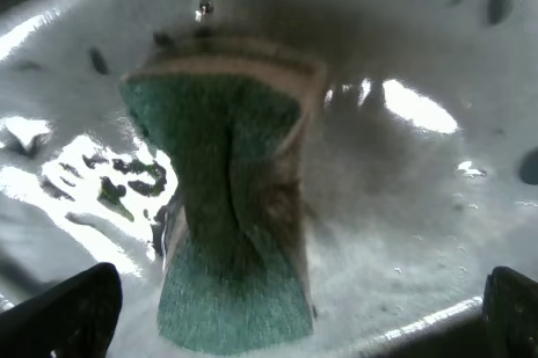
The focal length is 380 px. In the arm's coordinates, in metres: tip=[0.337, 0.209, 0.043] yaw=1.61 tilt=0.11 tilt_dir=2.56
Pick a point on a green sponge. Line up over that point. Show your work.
Green sponge: pixel (223, 101)
Where the gripper would land: (293, 207)
Gap right in the picture ~ -0.018 m
Gap up in the picture ~ 0.044 m
Picture right, in the arm's axes = (cos(yaw), sin(yaw)) = (cos(1.61), sin(1.61)) = (-0.039, 0.999)
Picture up, in the arm's axes = (-sin(yaw), cos(yaw)) = (-0.999, -0.039)
Move = gap right * picture right + gap up * picture up = -0.018 * (-0.039, 0.999) + 0.044 * (-0.999, -0.039) = (-0.043, -0.020) m
Goal = tip + move = (0.337, 0.209) + (-0.043, -0.020) = (0.294, 0.189) m
Distance to move = sqrt((-0.043)**2 + (-0.020)**2) = 0.047 m
Lined up before the move (within 0.02 m)? 0.047 >= 0.02, so no
